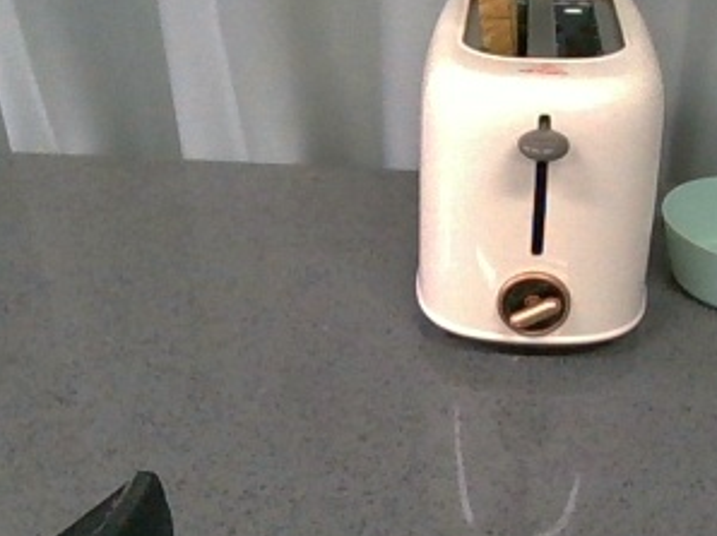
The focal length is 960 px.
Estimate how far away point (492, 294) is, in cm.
52.2
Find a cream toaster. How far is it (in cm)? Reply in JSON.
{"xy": [542, 140], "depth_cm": 46.0}
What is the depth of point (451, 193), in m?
0.503
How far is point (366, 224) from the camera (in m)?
0.704
